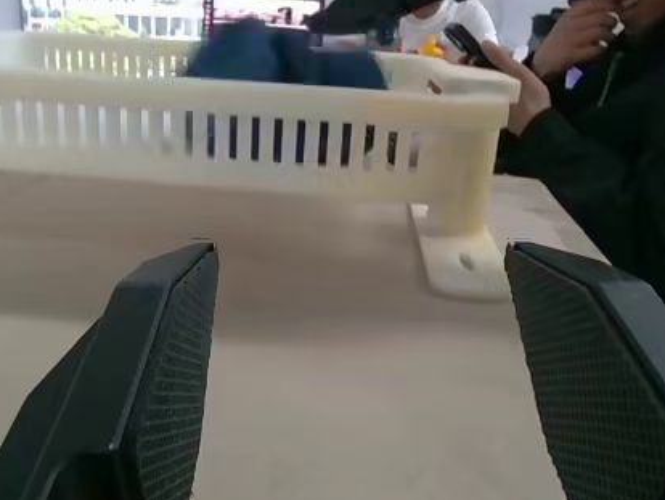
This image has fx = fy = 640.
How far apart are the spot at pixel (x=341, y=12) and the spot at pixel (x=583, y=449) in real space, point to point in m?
0.276 m
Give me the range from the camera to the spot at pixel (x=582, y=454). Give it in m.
0.079 m
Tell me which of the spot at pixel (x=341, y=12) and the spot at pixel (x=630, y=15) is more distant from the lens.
The spot at pixel (x=630, y=15)
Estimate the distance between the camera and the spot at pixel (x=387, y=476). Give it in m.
0.178 m
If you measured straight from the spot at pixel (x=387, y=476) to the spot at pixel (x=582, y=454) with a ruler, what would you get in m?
0.106 m
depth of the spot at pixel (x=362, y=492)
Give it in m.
0.170 m
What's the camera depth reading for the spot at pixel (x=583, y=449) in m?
0.079 m
